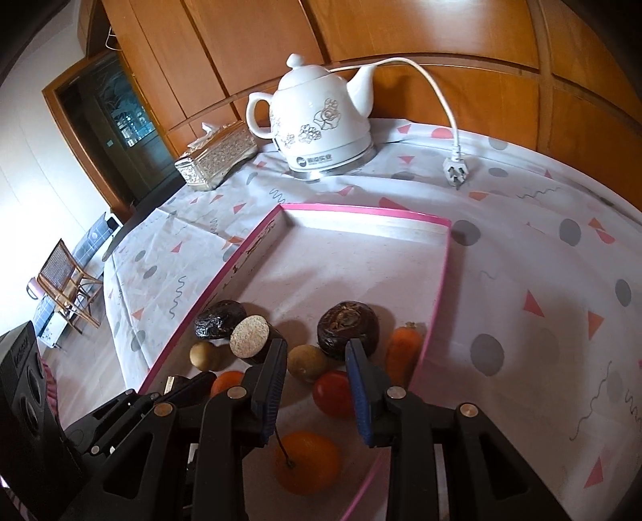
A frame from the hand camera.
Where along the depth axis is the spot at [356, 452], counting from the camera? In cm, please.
I'd say 12.3 cm.
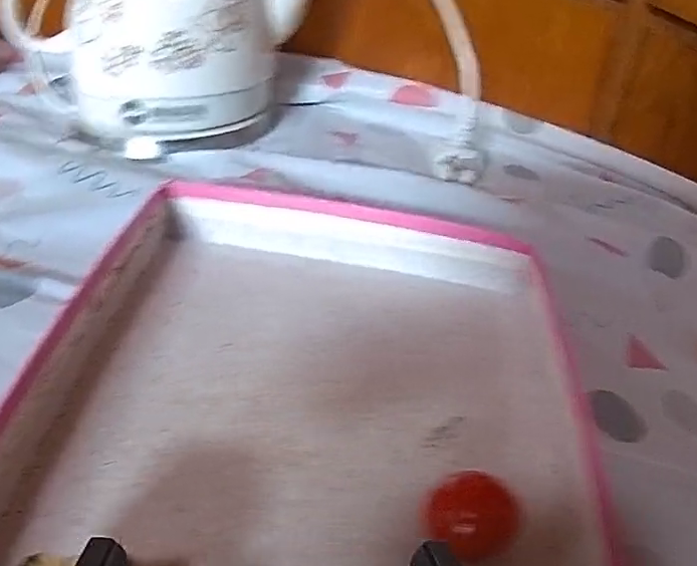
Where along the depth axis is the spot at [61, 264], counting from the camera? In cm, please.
I'd say 28.3 cm.
